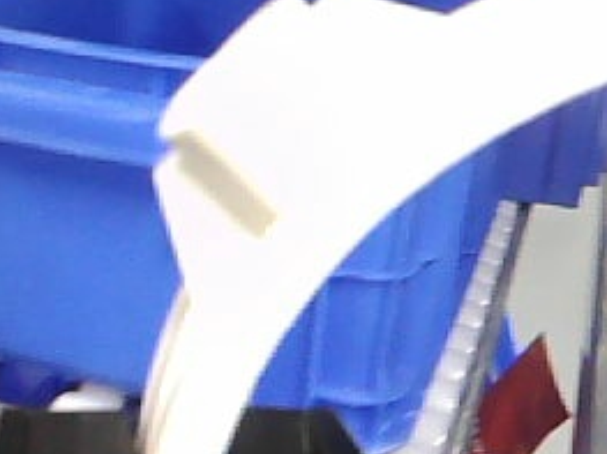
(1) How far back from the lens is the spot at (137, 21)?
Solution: 0.870 m from the camera.
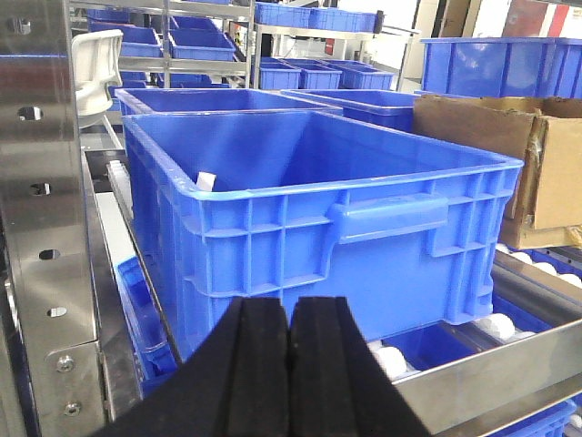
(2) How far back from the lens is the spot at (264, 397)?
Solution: 0.079 m from the camera.
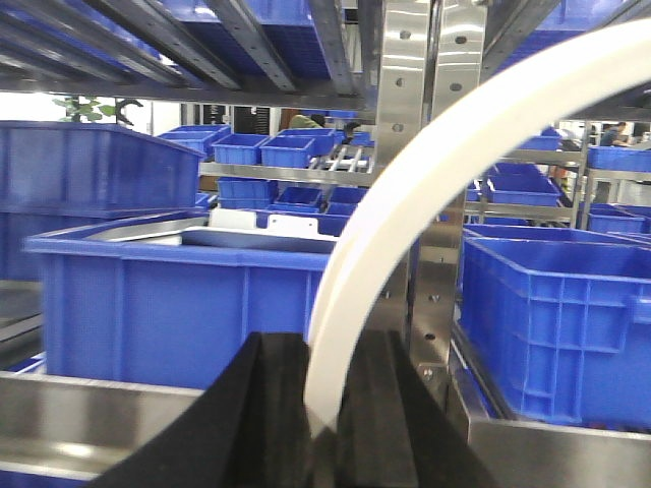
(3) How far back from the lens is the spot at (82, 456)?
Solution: 0.515 m from the camera.
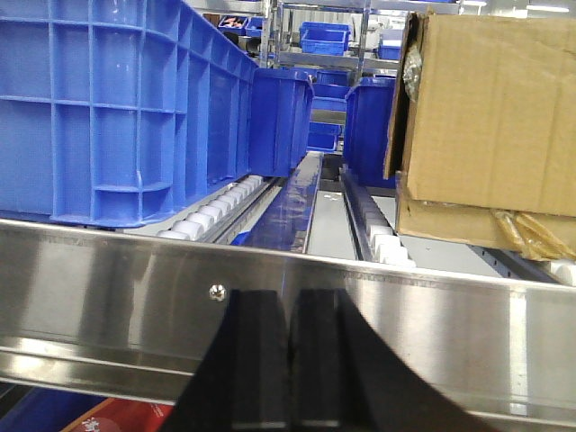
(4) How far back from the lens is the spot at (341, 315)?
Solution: 0.100 m from the camera.
